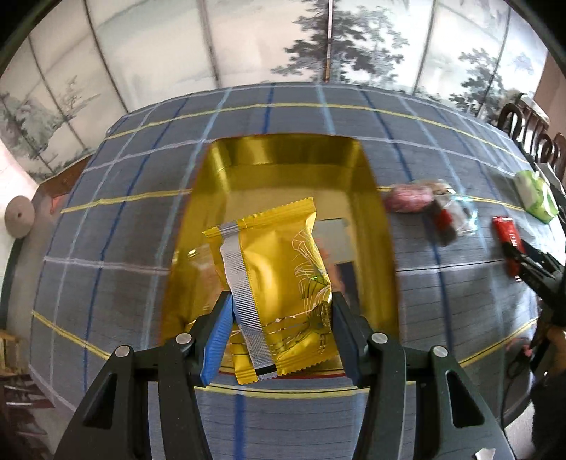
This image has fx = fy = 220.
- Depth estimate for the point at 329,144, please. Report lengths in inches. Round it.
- 9 in
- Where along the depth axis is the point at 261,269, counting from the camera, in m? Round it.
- 0.12 m
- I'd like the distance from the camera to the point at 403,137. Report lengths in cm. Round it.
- 30 cm
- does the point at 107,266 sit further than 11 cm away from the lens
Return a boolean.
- True
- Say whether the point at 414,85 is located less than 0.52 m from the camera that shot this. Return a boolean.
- False
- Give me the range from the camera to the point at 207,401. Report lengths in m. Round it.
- 0.15 m
